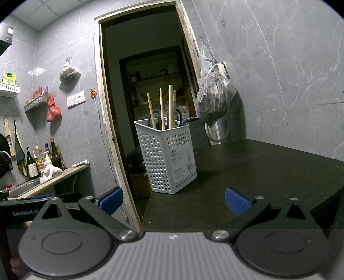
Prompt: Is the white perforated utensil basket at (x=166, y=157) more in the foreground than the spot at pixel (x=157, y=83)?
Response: yes

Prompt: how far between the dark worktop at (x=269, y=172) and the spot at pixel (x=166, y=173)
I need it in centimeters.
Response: roughly 24.7 centimeters

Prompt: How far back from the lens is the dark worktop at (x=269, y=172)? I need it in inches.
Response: roughly 13.2 inches

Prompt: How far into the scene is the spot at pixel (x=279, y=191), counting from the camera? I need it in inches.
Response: roughly 9.5 inches

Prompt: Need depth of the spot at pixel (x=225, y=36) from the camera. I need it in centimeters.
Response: roughly 70.5 centimeters

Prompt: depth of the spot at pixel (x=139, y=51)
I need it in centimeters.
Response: roughly 210.8 centimeters

